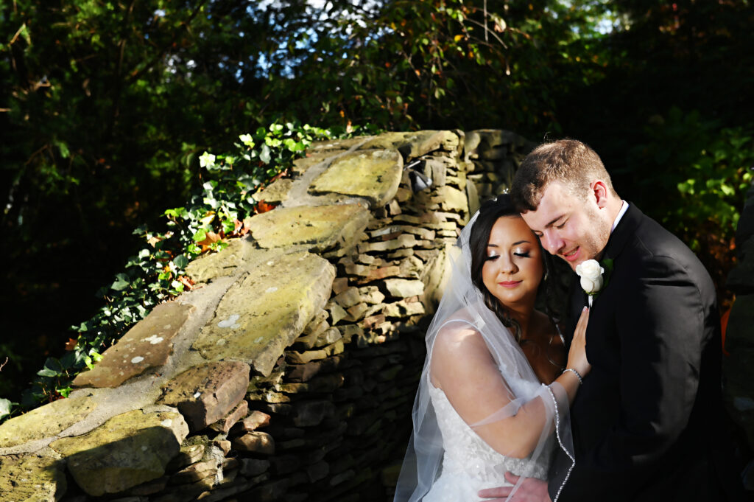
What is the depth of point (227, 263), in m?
3.696
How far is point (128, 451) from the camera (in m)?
2.827
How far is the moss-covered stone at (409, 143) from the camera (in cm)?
455.0
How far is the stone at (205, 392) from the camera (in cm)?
310.3
